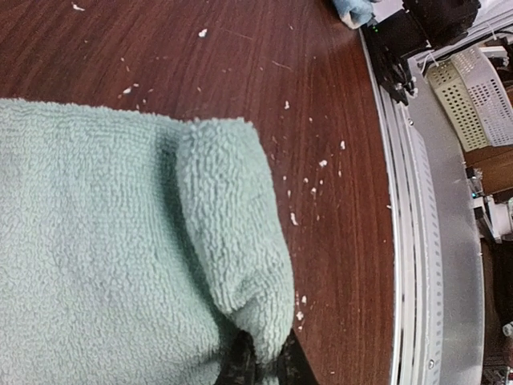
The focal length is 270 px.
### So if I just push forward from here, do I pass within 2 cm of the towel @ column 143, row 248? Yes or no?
No.

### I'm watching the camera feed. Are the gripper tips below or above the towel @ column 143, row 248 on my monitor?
Below.

